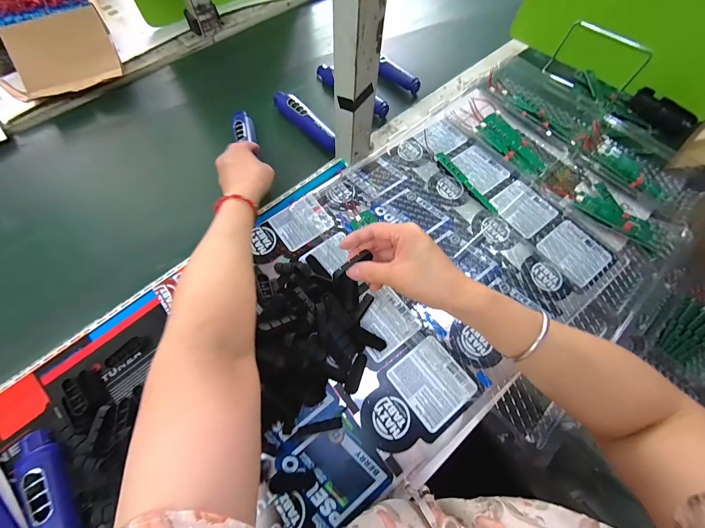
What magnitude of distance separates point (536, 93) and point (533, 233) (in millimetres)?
333

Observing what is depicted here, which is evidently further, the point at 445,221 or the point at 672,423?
the point at 445,221

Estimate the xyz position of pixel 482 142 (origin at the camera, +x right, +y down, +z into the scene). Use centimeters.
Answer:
(22.6, -21.1, 52.8)

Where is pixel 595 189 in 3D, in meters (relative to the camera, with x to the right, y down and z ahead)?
(0.395, -0.122, 0.494)

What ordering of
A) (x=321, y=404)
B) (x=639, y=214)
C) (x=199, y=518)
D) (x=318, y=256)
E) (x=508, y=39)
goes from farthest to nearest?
(x=508, y=39), (x=639, y=214), (x=318, y=256), (x=321, y=404), (x=199, y=518)

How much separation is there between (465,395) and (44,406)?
1.610 ft

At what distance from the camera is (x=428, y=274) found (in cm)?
28.4

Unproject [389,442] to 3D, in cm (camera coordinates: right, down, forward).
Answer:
(4.1, 20.1, 34.1)

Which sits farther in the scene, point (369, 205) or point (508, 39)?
point (508, 39)

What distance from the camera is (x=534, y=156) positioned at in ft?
1.676

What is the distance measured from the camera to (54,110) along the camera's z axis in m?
0.547

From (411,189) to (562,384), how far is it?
32.5 centimetres

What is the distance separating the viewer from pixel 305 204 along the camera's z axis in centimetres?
46.2

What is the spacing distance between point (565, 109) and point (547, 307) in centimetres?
41.4

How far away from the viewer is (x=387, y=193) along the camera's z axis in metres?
0.479

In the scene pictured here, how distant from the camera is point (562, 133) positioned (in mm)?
543

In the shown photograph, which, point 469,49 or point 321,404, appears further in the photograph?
point 469,49

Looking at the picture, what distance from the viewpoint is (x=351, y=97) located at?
381 millimetres

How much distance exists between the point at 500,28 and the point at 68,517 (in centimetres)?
105.0

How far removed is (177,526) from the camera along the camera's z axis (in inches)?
6.27

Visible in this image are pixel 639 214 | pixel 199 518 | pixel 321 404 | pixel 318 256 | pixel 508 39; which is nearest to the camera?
pixel 199 518

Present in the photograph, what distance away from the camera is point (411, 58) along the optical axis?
0.708 m

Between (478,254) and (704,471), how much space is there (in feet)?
0.929
